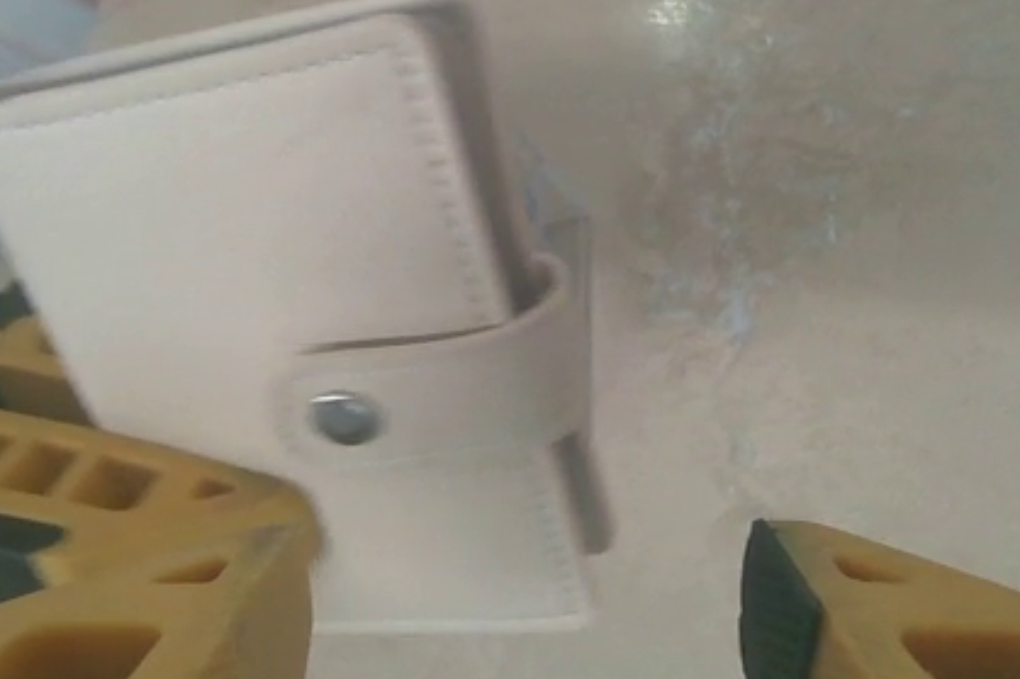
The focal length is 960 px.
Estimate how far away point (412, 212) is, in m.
0.12
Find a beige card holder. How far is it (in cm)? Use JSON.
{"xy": [290, 276], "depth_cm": 13.1}
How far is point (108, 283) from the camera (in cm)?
13.8
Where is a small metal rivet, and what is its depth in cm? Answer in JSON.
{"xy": [344, 417], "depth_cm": 13.6}
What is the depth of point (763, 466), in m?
0.30
